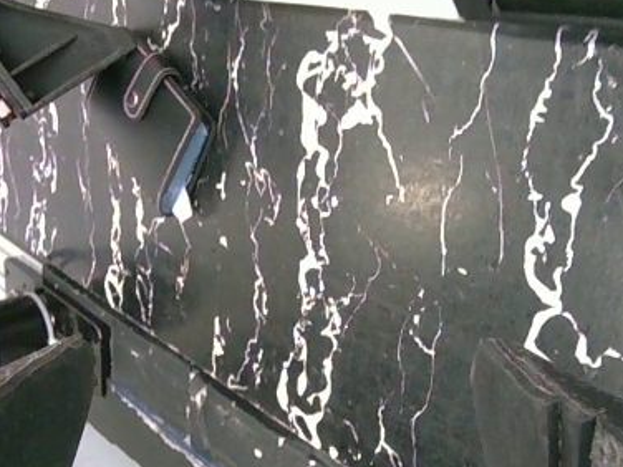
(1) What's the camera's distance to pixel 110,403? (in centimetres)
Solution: Roughly 55.1 centimetres.
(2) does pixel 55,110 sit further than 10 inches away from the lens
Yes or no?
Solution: Yes
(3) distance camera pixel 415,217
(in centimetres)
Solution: Roughly 29.9 centimetres.
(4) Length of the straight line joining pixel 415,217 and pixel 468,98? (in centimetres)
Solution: The distance is about 5.8 centimetres.
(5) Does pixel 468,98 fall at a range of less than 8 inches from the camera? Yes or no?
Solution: No
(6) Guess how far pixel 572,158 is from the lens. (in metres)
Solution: 0.244 metres or so.
